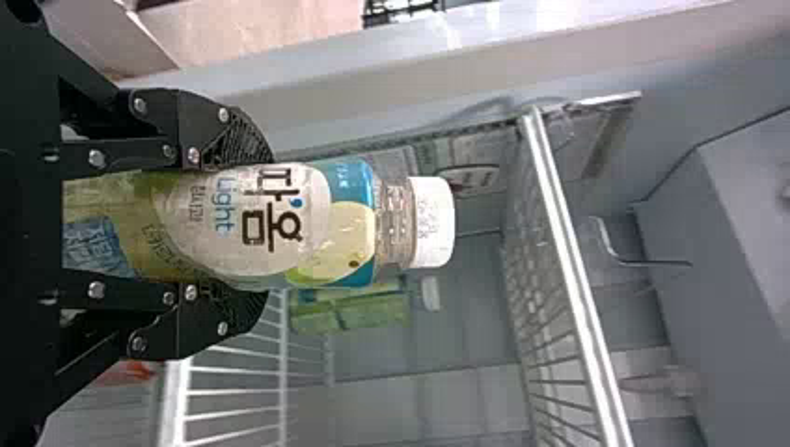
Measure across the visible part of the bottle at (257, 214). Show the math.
True size: about 4.6 cm
Endpoints: (255, 166), (261, 289)
Size in pixels = sqrt((261 - 255)^2 + (289 - 166)^2) = 123 px
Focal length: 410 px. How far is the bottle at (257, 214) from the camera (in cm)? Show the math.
Depth = focal length * true size / size in pixels = 410 * 4.6 / 123 = 15.3 cm
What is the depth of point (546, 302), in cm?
36.4
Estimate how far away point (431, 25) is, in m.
0.285
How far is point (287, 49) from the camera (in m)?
0.301
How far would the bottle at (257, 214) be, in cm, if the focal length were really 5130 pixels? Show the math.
Depth = focal length * true size / size in pixels = 5130 * 4.6 / 123 = 191.9 cm
